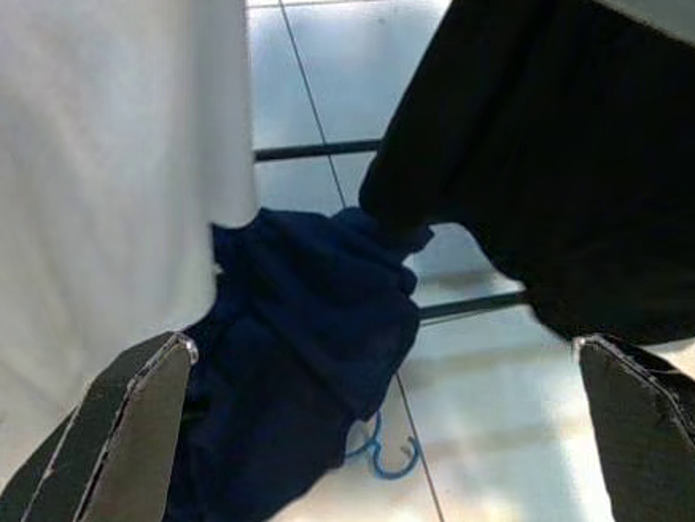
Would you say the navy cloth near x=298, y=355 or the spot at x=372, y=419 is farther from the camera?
spot at x=372, y=419
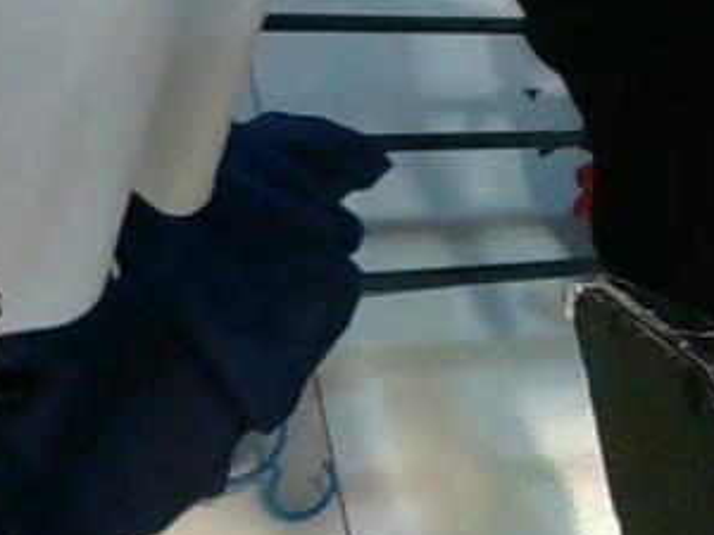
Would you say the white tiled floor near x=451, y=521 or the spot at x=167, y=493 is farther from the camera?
white tiled floor near x=451, y=521
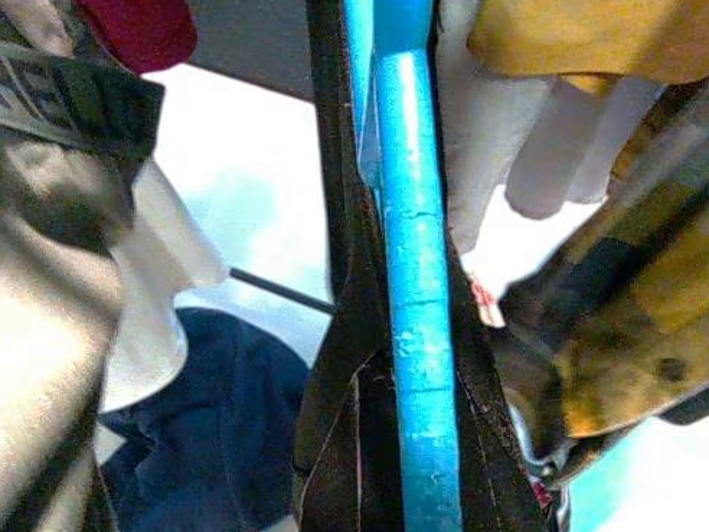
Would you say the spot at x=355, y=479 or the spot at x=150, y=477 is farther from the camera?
spot at x=150, y=477
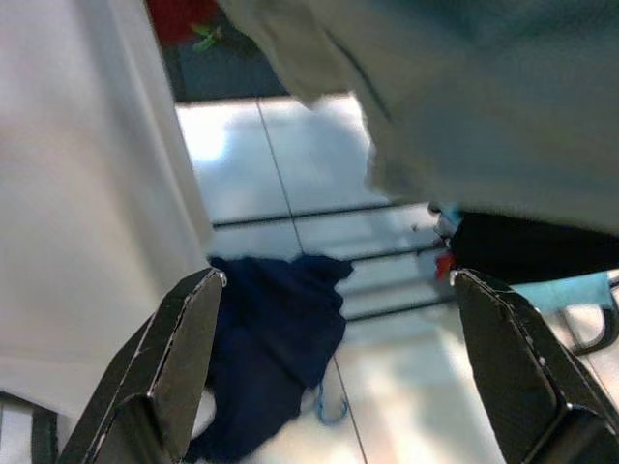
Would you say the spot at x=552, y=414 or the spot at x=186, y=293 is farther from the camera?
spot at x=186, y=293
